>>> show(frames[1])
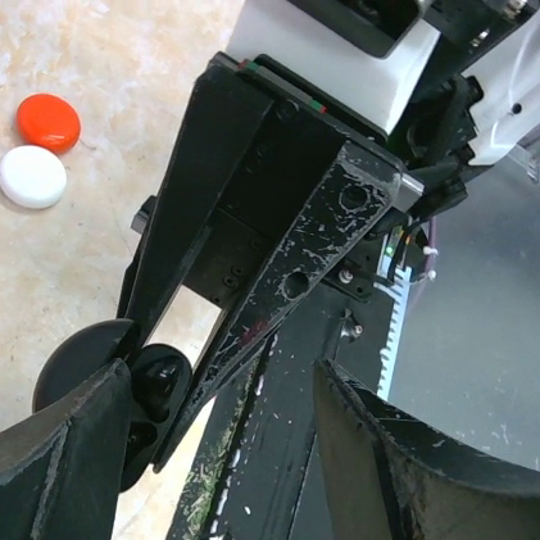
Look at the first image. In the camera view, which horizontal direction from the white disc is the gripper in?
right
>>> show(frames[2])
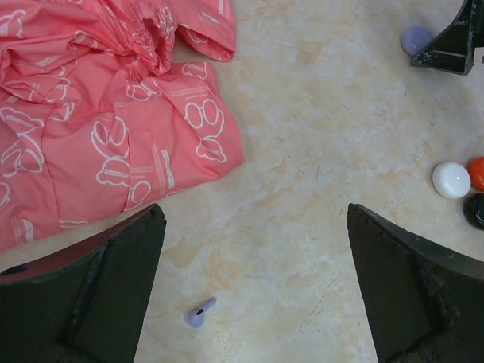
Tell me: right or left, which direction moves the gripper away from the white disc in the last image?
left
